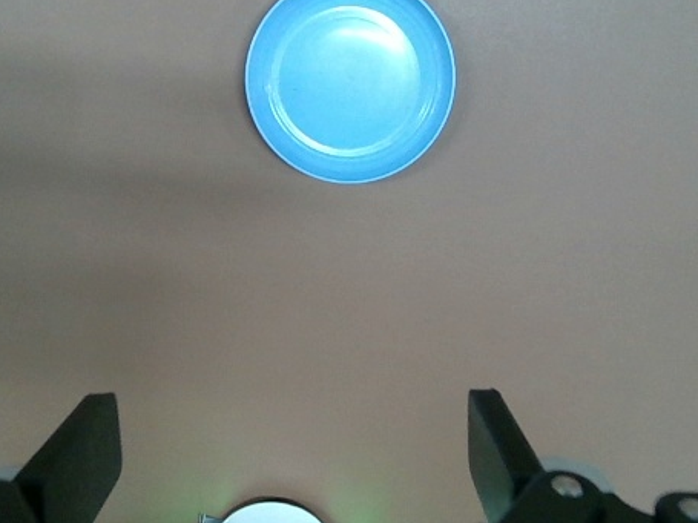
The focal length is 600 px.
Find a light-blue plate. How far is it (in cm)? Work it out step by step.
Pixel: (352, 66)
Edge pixels: (246, 78), (454, 78)
Apparent size = 454 − 246 = 208 px
Physical size ≈ 19.6 cm
Depth = focal length × physical size ÷ apparent size = 600 × 19.6 ÷ 208 = 56.5 cm
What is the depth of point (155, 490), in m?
0.694
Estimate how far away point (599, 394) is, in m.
0.661
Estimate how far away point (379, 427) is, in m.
0.671
